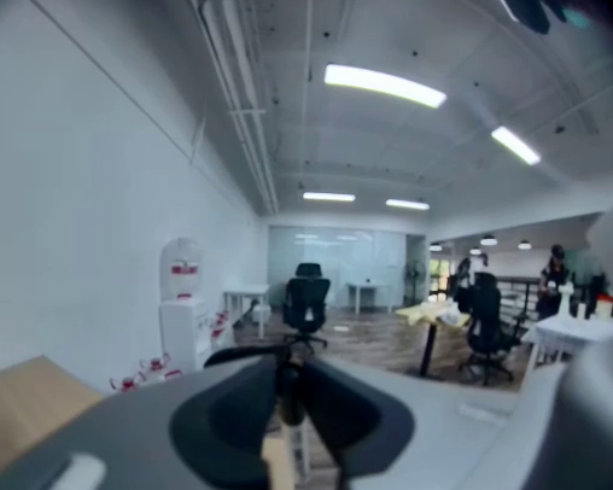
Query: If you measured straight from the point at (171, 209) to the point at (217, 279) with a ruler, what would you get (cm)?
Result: 122
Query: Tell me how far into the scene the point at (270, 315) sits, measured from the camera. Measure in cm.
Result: 372
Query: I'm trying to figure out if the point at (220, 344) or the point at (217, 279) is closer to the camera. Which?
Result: point at (220, 344)
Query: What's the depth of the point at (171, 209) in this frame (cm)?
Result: 126
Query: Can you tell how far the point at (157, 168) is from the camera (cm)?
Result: 105
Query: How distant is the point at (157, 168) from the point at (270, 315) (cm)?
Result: 344
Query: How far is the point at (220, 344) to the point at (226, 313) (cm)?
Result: 69
